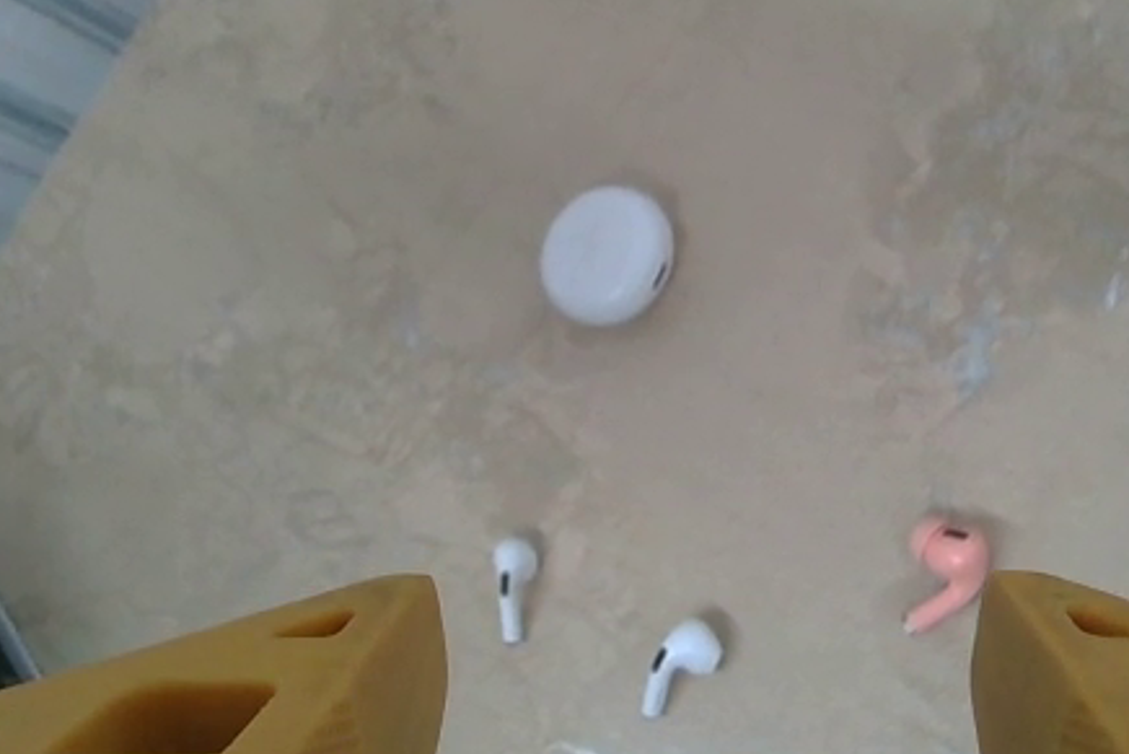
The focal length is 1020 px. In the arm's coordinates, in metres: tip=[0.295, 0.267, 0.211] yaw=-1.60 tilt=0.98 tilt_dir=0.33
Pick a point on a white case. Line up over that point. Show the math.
White case: pixel (609, 257)
Spot straight below the gripper: (1074, 679)
Gap right in the picture: about -0.131 m
Gap up in the picture: about 0.132 m
Picture right, in the arm's axes = (cos(yaw), sin(yaw)) = (cos(-1.60), sin(-1.60)) = (-0.029, -1.000)
Picture up, in the arm's axes = (-sin(yaw), cos(yaw)) = (1.000, -0.029)
Move = gap right * picture right + gap up * picture up = -0.131 * (-0.029, -1.000) + 0.132 * (1.000, -0.029) = (0.136, 0.127) m
Goal = tip + move = (0.295, 0.267) + (0.136, 0.127) = (0.431, 0.394) m
Distance to move = sqrt(0.136^2 + 0.127^2) = 0.186 m
Lined up before moving (within 0.02 m)? 0.186 >= 0.02, so no
